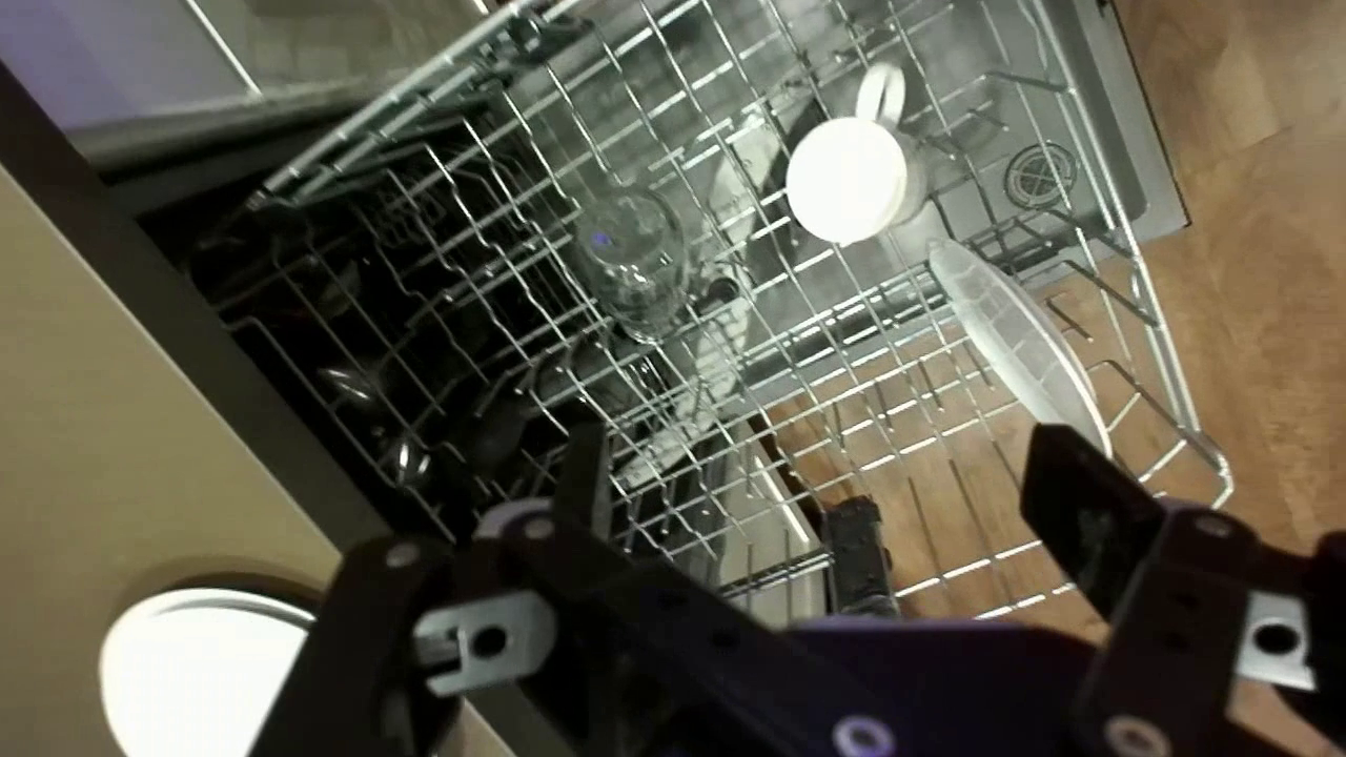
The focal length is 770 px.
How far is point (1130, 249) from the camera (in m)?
0.472
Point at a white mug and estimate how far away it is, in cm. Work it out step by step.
Location: (857, 180)
Edge pixels: (786, 171), (913, 141)
Size in the image = √((913 − 786)² + (171 − 141)²) = 130 px
Real size ≈ 8.6 cm
Depth = focal length × real size ÷ size in the image = 770 × 8.6 ÷ 130 = 50.9 cm
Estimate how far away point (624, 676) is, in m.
0.096
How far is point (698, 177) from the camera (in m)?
0.638
